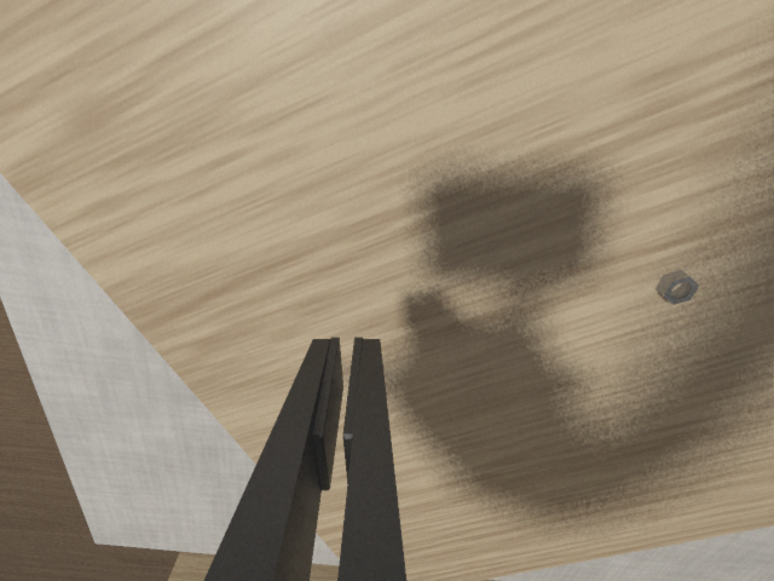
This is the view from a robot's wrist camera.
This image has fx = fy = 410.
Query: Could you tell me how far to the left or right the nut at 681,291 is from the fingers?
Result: 14.3cm right
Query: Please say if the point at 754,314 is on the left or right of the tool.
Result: right
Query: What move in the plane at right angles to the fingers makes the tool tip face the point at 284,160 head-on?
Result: 3.2cm left, then 2.6cm up
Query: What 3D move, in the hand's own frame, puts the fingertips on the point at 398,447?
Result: 1.6cm right, then 14.2cm down, then 8.5cm forward
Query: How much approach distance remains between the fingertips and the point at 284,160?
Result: 8.9cm
